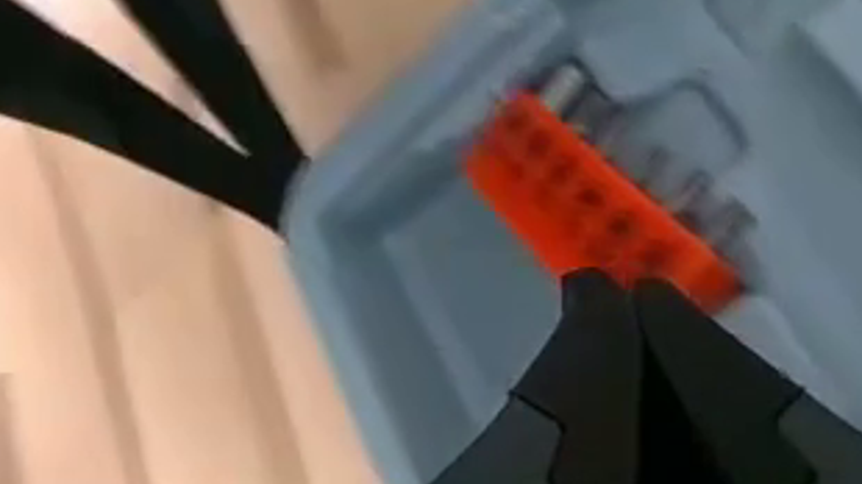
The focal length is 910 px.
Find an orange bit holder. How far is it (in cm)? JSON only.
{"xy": [576, 210], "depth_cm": 13.4}
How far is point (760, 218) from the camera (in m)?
0.13
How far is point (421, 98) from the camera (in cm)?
14.8
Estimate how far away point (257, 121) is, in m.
0.15
